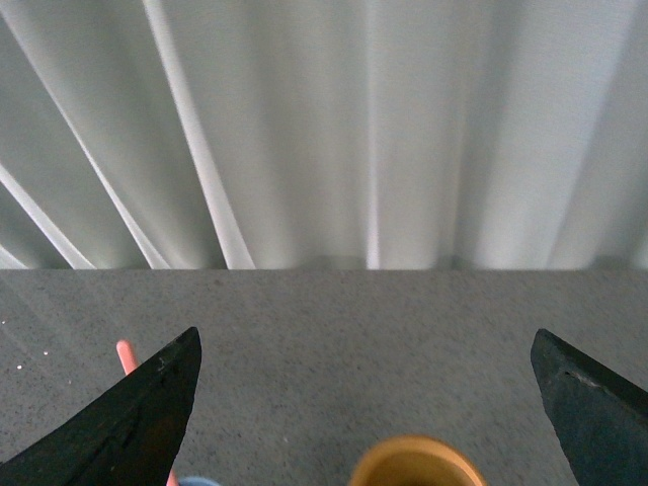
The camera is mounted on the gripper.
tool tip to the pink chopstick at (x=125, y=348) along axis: 11 centimeters.
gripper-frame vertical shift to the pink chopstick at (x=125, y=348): 11 centimeters down.
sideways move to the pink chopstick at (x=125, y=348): 13 centimeters to the left.
